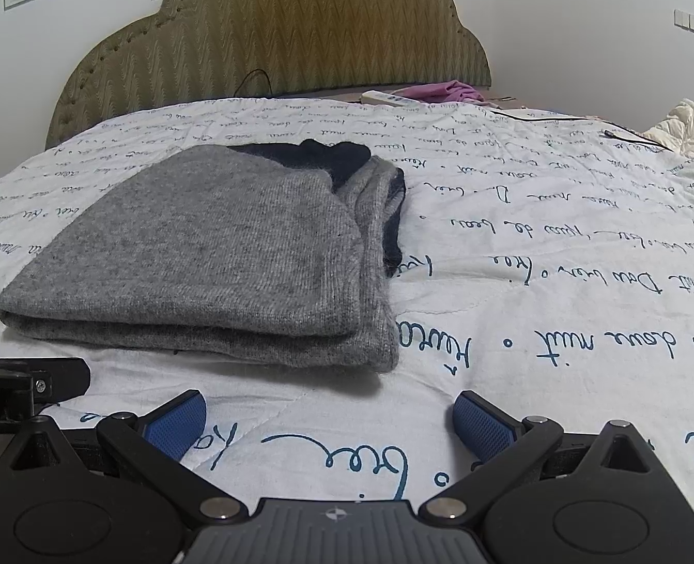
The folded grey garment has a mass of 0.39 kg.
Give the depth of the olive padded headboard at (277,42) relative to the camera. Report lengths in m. Roughly 1.038 m
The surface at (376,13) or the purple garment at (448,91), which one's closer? The purple garment at (448,91)
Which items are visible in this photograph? Folded grey garment, bed, printed sheet, headboard, purple cloth, gripper
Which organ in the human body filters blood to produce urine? The kidney
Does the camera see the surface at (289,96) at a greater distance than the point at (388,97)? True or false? True
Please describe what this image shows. A black gripper with blue pads is positioned before a folded grey knitted garment on a bed covered with a white sheet printed with handwriting.
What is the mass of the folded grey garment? 0.39 kg
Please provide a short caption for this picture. A folded grey knit lies on a script-printed bedsheet in front of a gripper.
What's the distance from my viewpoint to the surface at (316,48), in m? Roughly 1.136 m
